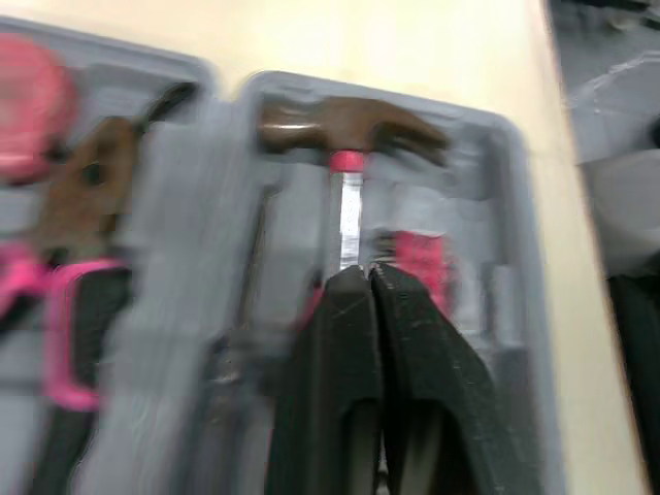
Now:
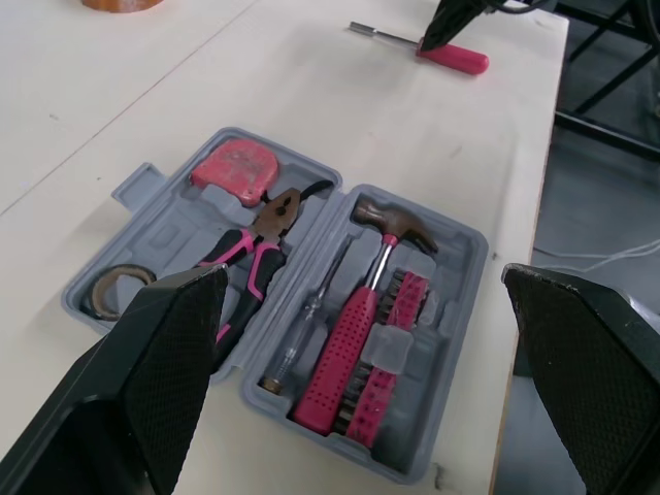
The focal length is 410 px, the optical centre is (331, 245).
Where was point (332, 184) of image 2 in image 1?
[196, 87]
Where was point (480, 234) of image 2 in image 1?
[501, 119]
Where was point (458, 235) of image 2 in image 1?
[463, 131]
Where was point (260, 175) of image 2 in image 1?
[26, 105]
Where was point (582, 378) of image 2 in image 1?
on the gripper
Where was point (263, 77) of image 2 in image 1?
out of view
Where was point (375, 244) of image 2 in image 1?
[317, 195]
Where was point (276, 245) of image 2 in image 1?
[103, 260]
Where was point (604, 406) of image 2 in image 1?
on the gripper
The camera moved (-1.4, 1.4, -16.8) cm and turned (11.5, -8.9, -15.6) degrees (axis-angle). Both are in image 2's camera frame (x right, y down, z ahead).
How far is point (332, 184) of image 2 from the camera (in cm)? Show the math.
Match in image 1: (196, 87)
Lens distortion: small
Without the rotation = (196, 87) rotated by (-11.5, 8.9, 15.6) degrees = (301, 159)
Shift in x = 301 − 332 = -31 px
Pixels from centre = 301 − 331 = -30 px
Depth = (focal length × move right − pixels from centre × move ahead) ÷ shift = (410 × (-1.4) − (-30) × (-16.8)) ÷ (-31) = (-574 − 504) ÷ (-31) = -1078 ÷ (-31) = 34.8 cm
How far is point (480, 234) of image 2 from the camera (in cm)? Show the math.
Match in image 1: (501, 119)
Lens distortion: small
Without the rotation = (501, 119) rotated by (-11.5, 8.9, 15.6) degrees = (593, 258)
Shift in x = 593 − 480 = 113 px
Pixels from centre = 593 − 331 = 262 px
Depth = (focal length × move right − pixels from centre × move ahead) ÷ shift = (410 × (-1.4) − 262 × (-16.8)) ÷ 113 = (-574 − (-4401.6)) ÷ 113 = 3827.6 ÷ 113 = 33.9 cm
